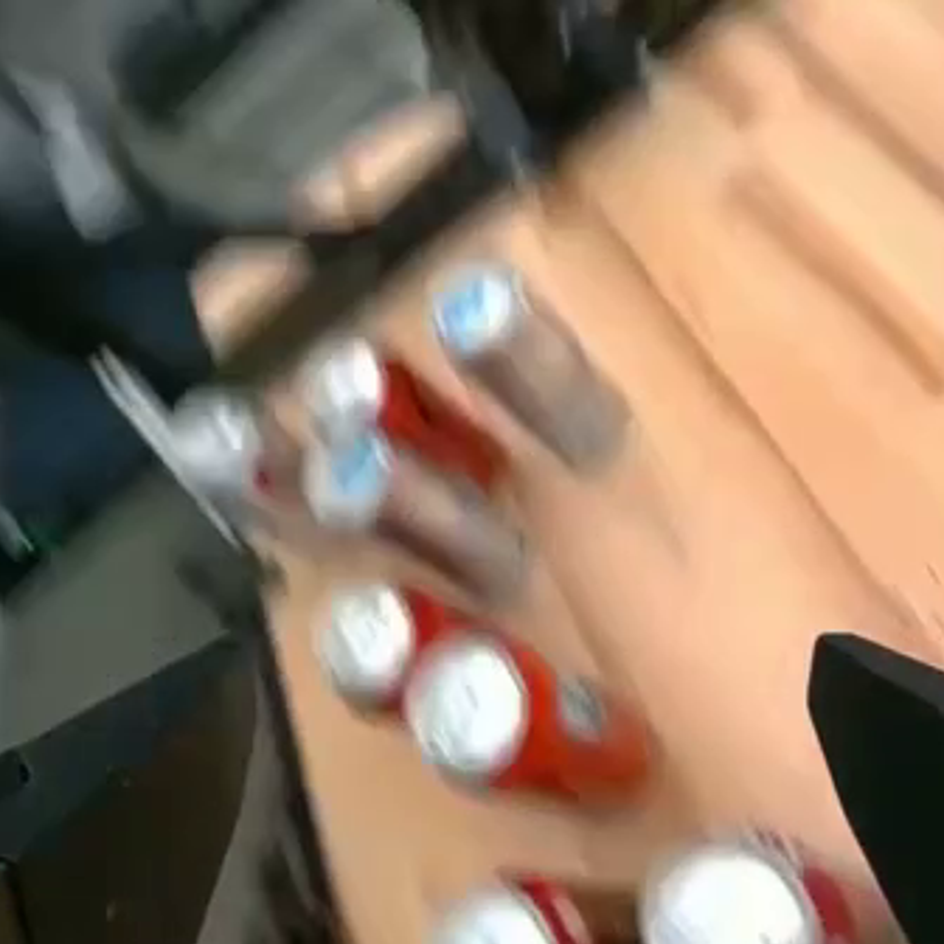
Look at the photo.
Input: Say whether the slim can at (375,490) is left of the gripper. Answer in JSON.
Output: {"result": true}
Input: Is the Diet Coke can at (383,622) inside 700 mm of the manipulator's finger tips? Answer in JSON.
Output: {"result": true}
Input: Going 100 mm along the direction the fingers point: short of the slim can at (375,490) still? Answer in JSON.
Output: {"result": true}
